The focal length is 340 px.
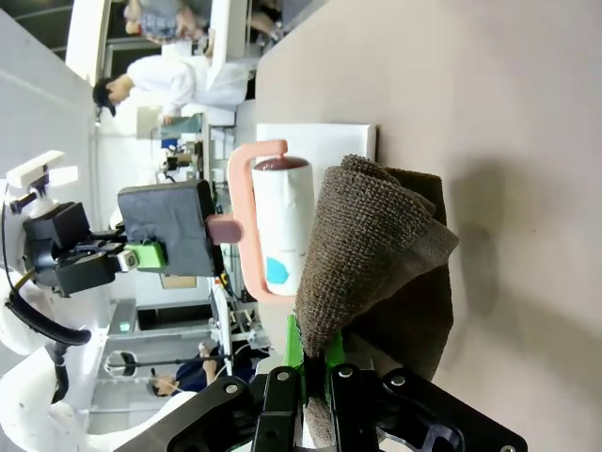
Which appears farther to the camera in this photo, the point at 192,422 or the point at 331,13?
the point at 331,13

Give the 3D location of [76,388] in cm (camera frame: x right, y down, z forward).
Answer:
(-259.6, 181.5, 308.4)

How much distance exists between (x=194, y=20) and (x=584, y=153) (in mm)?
3651

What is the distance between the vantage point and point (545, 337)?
0.145 m

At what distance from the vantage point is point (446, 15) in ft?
0.617

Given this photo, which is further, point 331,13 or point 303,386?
point 331,13

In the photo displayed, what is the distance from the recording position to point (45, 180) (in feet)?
0.961

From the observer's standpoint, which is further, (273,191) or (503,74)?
(273,191)

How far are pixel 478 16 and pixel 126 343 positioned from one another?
5271mm

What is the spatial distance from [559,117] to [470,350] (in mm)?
153

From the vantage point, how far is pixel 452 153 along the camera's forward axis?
0.682 ft

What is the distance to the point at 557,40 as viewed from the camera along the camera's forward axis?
4.63 inches

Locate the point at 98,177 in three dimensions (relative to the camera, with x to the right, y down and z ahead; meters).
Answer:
(-2.884, -0.767, 4.284)

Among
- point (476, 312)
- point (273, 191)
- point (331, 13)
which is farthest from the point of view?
point (331, 13)

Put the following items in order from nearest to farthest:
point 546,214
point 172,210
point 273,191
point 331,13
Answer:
point 546,214
point 273,191
point 172,210
point 331,13

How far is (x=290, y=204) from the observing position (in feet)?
0.807

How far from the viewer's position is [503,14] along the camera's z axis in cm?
14.5

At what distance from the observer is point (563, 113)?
0.126 m

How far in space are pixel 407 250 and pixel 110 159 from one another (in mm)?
5126

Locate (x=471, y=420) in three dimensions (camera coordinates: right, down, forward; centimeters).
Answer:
(4.5, 5.0, 7.4)

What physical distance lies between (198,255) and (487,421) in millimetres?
251

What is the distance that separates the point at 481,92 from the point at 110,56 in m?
5.844

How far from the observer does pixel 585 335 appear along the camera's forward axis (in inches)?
4.73
